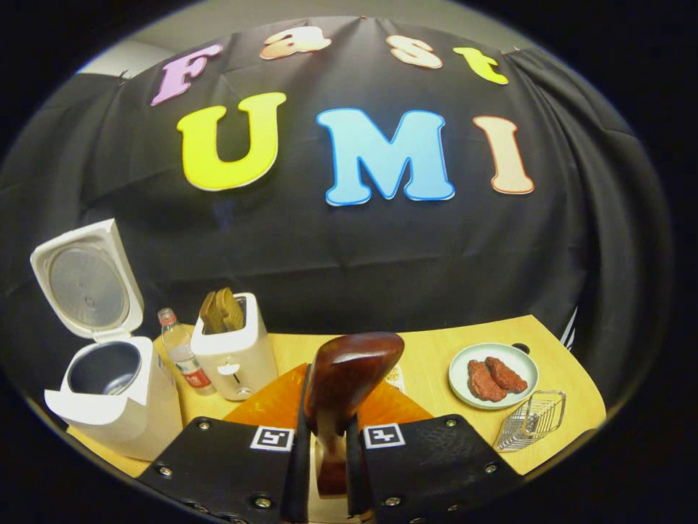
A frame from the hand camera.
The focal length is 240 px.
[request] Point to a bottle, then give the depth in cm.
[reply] <182, 353>, 29.3 centimetres
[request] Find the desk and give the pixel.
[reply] <440, 364>
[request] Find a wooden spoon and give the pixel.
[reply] <342, 386>
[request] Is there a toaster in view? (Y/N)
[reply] Y
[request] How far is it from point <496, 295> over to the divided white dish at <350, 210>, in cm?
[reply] Not in frame
